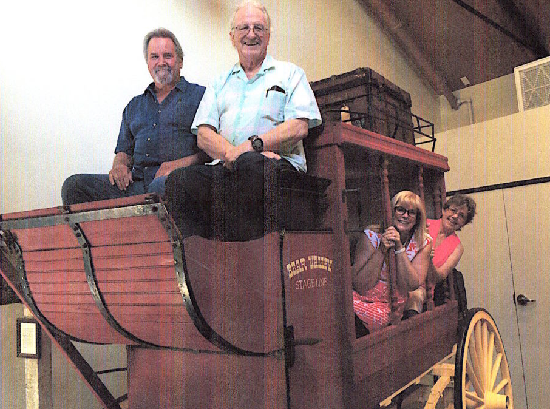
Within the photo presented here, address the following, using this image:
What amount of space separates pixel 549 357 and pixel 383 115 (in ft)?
6.61

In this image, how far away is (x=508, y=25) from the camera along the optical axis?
1900mm

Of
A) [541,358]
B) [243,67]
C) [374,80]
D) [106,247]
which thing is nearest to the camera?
[106,247]

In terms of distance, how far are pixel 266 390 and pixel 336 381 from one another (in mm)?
239

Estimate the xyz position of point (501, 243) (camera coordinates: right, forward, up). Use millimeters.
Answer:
(1375, 2891, -238)

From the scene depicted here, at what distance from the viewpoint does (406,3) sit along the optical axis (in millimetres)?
2011

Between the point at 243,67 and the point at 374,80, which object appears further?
the point at 374,80

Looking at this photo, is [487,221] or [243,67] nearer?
[243,67]

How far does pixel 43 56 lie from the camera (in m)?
1.50

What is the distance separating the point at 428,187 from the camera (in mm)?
1822

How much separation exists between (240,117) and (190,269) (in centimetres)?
41

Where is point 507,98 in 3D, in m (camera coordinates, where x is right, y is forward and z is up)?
(1.24, 2.56, 0.57)

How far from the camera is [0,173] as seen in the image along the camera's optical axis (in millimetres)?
1441

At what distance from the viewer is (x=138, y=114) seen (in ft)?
4.46

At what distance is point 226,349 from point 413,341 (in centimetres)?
78

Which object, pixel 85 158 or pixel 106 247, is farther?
pixel 85 158

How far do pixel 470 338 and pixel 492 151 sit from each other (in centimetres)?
149

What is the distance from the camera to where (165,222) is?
33.2 inches

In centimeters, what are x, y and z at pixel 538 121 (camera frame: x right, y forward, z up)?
(142, 257, 45)

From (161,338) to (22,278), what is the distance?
0.39 meters

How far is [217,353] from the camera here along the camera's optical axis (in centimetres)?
106

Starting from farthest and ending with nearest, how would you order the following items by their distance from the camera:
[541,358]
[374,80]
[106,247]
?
1. [541,358]
2. [374,80]
3. [106,247]

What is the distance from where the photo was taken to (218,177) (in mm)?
990
